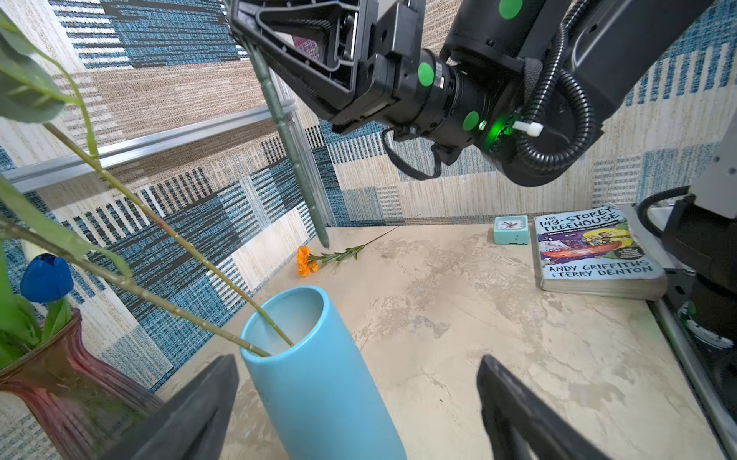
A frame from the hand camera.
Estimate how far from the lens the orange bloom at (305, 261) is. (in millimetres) about 667 millimeters
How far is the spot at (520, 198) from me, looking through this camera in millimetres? about 614 millimeters
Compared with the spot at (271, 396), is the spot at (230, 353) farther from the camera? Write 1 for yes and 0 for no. 1
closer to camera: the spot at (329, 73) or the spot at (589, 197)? the spot at (329, 73)
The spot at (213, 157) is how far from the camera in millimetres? about 616 millimeters
